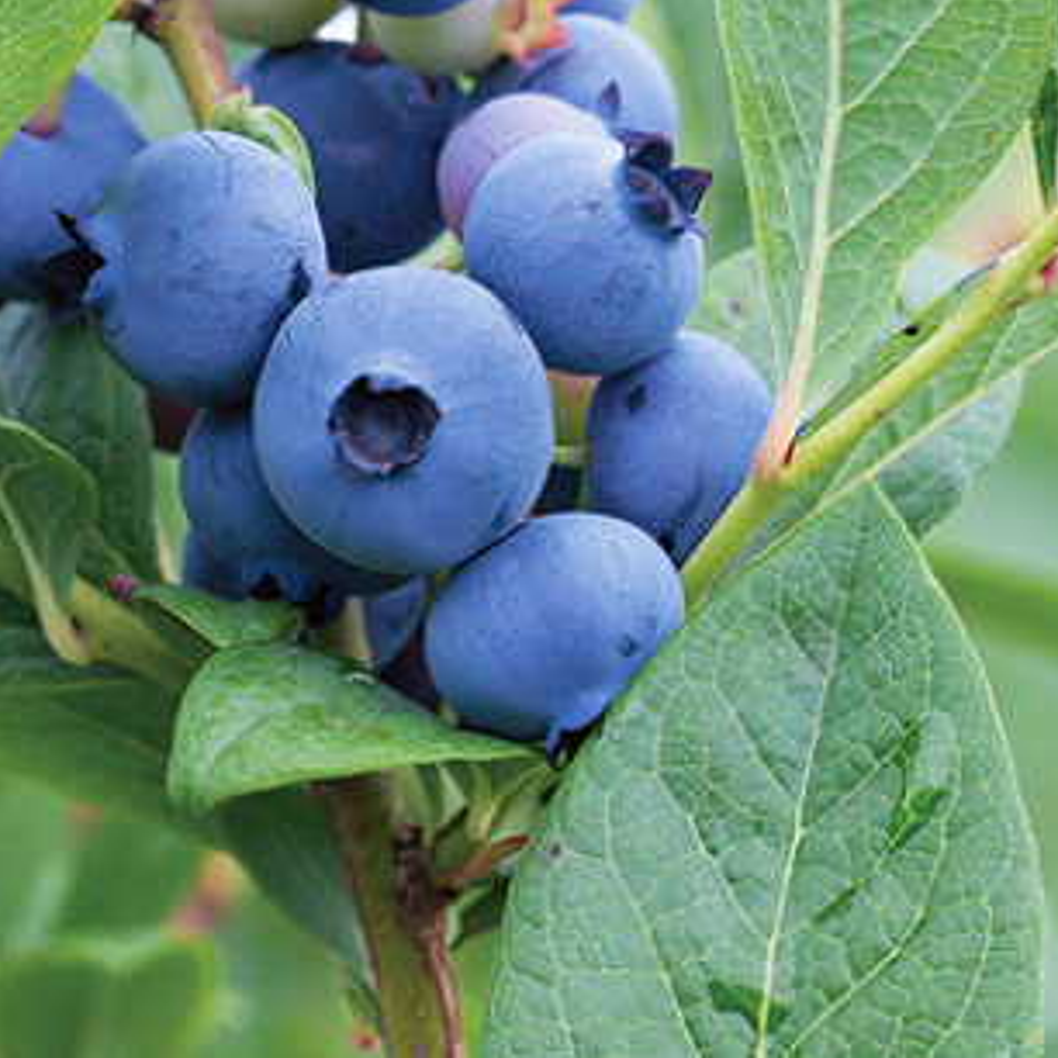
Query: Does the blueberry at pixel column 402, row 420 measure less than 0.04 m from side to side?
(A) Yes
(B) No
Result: A
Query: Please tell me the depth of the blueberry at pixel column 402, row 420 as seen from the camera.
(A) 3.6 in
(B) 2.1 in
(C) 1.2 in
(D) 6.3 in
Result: D
